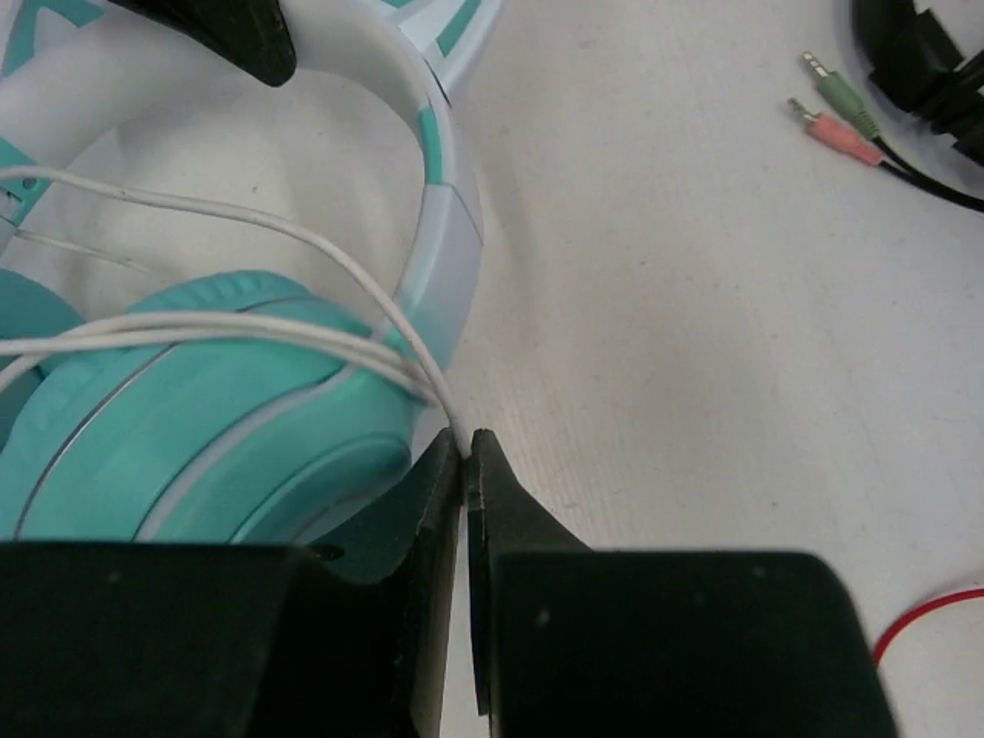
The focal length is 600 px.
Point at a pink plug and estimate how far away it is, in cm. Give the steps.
Location: (835, 134)
Edge pixels: (800, 116), (882, 157)
Span in the image = √((882 - 800)² + (157 - 116)²) = 92 px
Real span ≈ 3.8 cm
Distance = focal length · real span / span in the image = 600 · 3.8 / 92 = 24.8 cm
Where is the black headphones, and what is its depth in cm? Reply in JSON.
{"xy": [920, 73], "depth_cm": 23.2}
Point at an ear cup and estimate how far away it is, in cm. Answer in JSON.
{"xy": [83, 388], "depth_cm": 10.7}
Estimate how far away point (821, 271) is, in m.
0.250
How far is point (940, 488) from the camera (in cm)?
24.2
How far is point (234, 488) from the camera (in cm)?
10.9
